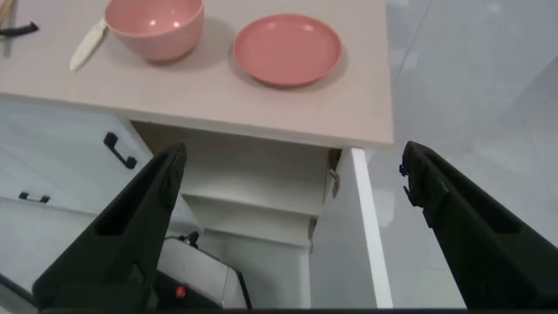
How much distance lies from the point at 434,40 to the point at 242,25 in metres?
0.600

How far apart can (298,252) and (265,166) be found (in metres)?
0.425

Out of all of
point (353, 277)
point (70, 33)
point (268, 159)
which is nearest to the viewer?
point (353, 277)

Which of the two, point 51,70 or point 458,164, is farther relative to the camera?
point 458,164

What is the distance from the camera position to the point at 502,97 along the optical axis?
0.929 meters

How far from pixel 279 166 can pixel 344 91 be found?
1.212ft

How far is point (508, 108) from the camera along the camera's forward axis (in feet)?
4.197

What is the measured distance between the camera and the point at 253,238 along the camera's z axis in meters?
1.039

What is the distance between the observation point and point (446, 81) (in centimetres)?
90.8

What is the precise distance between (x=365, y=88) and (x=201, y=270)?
0.687 m

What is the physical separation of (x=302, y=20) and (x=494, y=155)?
1149 mm

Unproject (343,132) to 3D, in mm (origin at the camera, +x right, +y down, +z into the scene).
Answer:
(87, -31, 362)

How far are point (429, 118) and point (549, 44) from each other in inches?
14.89

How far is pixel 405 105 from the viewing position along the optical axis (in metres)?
1.020

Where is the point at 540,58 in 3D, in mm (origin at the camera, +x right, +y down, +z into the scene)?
(755, -281, 796)

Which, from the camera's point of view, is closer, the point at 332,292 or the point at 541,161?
the point at 332,292

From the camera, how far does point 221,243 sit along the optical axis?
104.0 centimetres

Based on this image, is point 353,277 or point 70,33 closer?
point 353,277

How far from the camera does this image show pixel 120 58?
0.458 metres

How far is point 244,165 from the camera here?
2.455 feet

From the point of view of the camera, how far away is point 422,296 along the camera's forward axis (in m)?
0.926

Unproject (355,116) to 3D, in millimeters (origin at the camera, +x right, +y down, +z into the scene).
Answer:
(106, -54, 376)

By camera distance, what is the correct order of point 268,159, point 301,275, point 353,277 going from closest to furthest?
1. point 353,277
2. point 268,159
3. point 301,275
